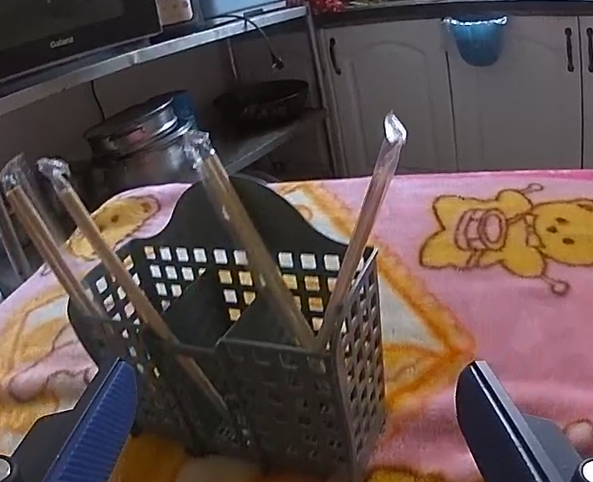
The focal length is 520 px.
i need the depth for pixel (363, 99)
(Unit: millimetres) 1644 millimetres.
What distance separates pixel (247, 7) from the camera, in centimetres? 139.6 centimetres.
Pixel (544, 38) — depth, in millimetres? 1239 millimetres.
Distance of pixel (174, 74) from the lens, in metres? 1.599 metres.
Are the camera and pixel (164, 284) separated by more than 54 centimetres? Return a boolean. False
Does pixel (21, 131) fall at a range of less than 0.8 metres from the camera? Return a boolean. False
